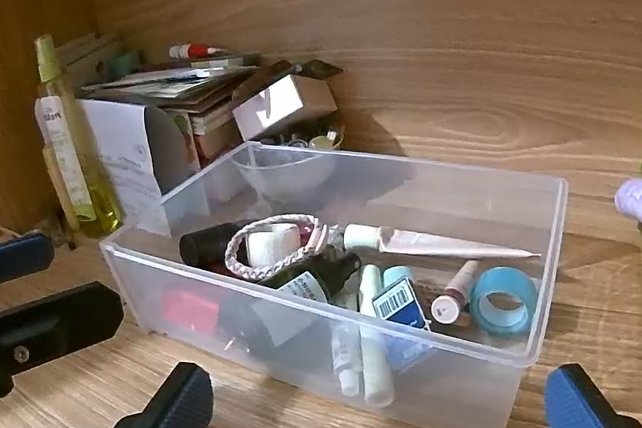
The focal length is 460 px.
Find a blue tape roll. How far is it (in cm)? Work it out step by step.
Pixel: (504, 310)
Endpoints: (494, 335), (510, 268)
Apparent size = sqrt((510 - 494)^2 + (335 - 268)^2) = 69 px
Physical size ≈ 4.0 cm
Distance = focal length * physical size / apparent size = 460 * 4.0 / 69 = 26.7 cm
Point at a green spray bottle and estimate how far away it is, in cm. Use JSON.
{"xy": [70, 143], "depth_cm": 36.5}
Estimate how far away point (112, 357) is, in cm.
27.7
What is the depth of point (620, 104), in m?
0.340
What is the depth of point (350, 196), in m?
0.349
